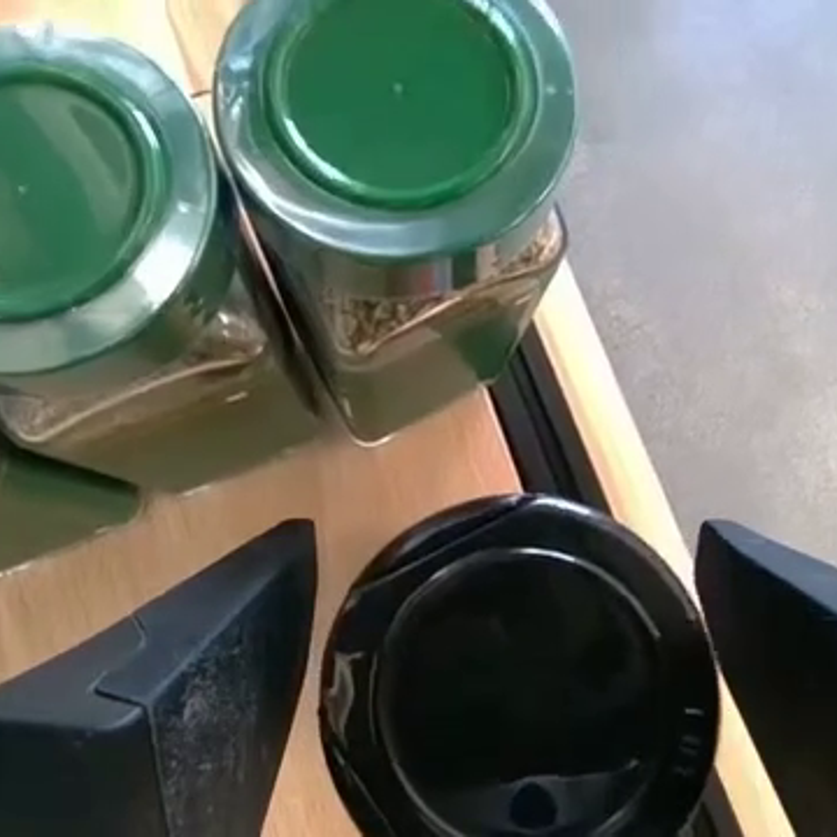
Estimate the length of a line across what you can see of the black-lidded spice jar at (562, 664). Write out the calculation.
True span: about 4.4 cm
Edges: (324, 664), (714, 664)
Span in the image = 714 - 324 = 390 px
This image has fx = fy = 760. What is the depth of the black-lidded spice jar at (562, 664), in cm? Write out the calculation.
Distance = focal length * true span / span in the image = 760 * 4.4 / 390 = 8.6 cm
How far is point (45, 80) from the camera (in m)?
0.087
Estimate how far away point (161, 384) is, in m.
0.103
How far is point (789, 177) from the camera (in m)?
1.177
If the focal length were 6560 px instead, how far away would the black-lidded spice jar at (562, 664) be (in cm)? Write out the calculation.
Distance = focal length * true span / span in the image = 6560 * 4.4 / 390 = 74.0 cm
